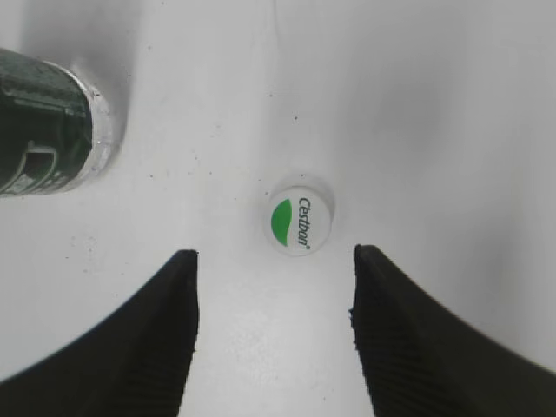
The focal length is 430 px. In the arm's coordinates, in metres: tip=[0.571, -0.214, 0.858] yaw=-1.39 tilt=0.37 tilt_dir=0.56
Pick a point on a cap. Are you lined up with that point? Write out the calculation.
Cap: at (300, 221)
Where the gripper would land: (295, 238)
Offset right in the picture ≈ 0.002 m
Offset up in the picture ≈ 0.008 m
Picture right, in the arm's axes = (cos(yaw), sin(yaw)) = (cos(-1.39), sin(-1.39)) = (0.180, -0.984)
Picture up, in the arm's axes = (-sin(yaw), cos(yaw)) = (0.984, 0.180)
Move = offset right * picture right + offset up * picture up = 0.002 * (0.180, -0.984) + 0.008 * (0.984, 0.180) = (0.008, -0.001) m
New position = tip + move = (0.571, -0.214) + (0.008, -0.001) = (0.579, -0.215) m
Distance to move = sqrt(0.008^2 + (-0.001)^2) = 0.008 m
Lined up (within 0.02 m)? 0.008 < 0.02, so yes
